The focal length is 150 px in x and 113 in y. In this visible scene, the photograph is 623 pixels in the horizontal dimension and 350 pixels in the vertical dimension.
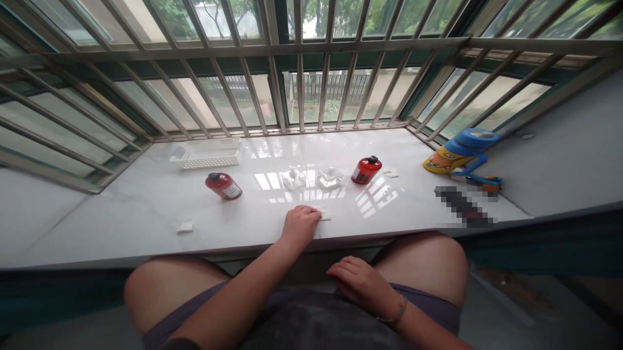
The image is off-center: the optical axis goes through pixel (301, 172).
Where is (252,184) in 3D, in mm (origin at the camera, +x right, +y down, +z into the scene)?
(-581, 188, 1785)

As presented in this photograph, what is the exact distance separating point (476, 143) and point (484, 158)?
6.8cm

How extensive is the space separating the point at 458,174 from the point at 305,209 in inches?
23.13

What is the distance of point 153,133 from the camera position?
773 millimetres

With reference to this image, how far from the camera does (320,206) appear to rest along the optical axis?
0.486m

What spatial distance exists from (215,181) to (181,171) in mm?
346

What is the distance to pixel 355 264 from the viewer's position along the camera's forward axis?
0.357 m

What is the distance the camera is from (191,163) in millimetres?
613

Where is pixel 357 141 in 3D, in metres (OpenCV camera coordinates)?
(0.318, -0.237, 0.859)

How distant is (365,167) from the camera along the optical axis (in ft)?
1.616

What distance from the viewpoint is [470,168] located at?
1.657 feet

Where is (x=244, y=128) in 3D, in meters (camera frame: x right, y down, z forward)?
(-0.293, -0.301, 0.769)

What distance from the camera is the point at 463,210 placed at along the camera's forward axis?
1.511 ft

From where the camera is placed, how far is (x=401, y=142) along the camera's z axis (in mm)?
806

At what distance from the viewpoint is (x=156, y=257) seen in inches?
17.88
